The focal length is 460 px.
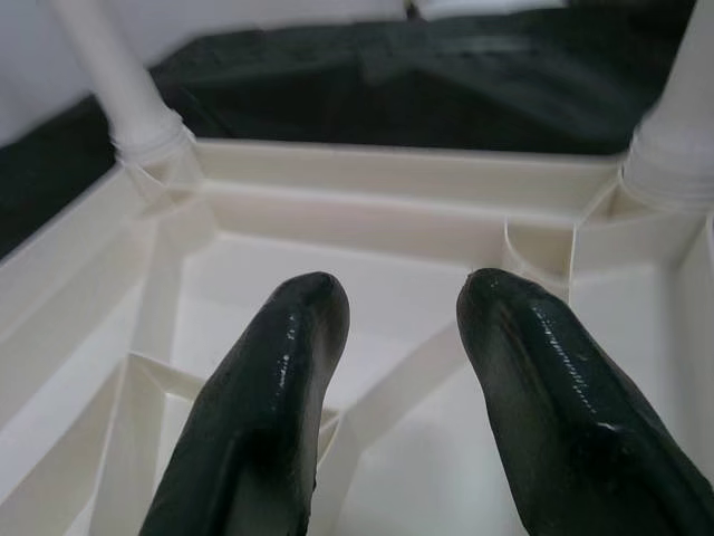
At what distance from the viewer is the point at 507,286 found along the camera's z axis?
3.17 inches

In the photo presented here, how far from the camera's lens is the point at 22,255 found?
244 mm

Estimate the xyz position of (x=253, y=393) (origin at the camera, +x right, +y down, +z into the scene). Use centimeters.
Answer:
(-1.4, 1.7, 6.1)

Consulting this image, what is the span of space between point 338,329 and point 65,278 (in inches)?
7.86

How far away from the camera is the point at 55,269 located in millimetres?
236

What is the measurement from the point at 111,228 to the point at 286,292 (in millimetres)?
222

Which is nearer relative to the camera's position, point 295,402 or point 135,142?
point 295,402

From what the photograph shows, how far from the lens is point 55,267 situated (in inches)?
9.34

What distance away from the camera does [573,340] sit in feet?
0.214

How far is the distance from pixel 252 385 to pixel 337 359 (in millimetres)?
38

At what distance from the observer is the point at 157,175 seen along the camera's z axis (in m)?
0.291

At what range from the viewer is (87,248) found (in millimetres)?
247

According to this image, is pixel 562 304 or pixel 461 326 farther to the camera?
pixel 461 326

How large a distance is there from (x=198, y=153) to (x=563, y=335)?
28.0cm

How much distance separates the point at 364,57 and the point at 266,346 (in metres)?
0.434

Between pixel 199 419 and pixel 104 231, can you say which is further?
pixel 104 231

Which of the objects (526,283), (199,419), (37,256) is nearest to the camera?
(199,419)

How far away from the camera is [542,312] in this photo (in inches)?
2.76

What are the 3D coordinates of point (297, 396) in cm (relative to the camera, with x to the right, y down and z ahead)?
(-0.9, 1.8, 6.3)

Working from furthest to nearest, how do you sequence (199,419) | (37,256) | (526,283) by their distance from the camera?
(37,256), (526,283), (199,419)

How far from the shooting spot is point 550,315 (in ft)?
0.228

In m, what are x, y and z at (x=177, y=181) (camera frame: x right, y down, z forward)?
(-0.116, -0.055, 0.290)
